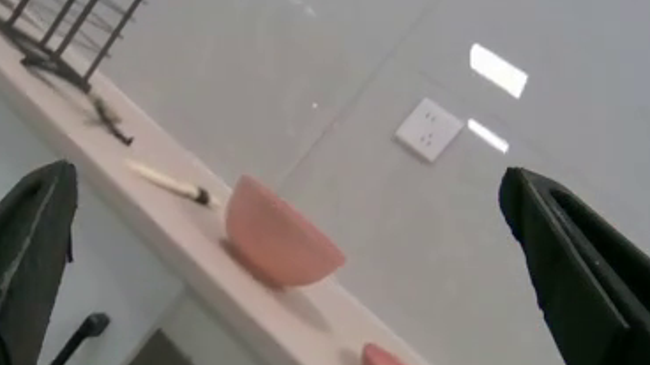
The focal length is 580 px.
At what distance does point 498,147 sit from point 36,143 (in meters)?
0.767

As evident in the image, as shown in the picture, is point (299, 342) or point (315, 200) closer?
point (299, 342)

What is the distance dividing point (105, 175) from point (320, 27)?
73.4cm

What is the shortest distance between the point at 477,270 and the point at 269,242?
55.2 cm

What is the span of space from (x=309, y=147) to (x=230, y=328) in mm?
680

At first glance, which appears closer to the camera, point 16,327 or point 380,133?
point 16,327

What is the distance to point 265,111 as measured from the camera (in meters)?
1.153

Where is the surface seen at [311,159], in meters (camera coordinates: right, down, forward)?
(-0.030, -0.044, 1.116)

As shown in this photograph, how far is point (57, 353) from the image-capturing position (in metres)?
0.508

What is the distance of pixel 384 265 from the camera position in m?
1.051

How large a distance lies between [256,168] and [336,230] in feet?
0.654

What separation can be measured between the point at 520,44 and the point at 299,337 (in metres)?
0.762

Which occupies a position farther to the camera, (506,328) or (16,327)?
(506,328)

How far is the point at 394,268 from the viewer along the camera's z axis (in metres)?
1.046

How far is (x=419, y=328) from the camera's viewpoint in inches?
40.14

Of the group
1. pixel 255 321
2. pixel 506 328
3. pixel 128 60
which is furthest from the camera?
pixel 128 60

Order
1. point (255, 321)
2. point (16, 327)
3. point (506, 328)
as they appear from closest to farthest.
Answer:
point (16, 327)
point (255, 321)
point (506, 328)

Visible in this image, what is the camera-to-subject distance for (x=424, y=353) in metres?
1.010

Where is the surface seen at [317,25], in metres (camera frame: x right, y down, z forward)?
(-0.020, -0.311, 1.164)

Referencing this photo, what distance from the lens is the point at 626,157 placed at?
3.287 feet

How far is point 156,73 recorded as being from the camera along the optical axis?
1222mm

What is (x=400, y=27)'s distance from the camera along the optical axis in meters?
1.127

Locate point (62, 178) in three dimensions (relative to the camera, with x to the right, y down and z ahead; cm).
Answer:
(-5.4, -0.1, 11.3)
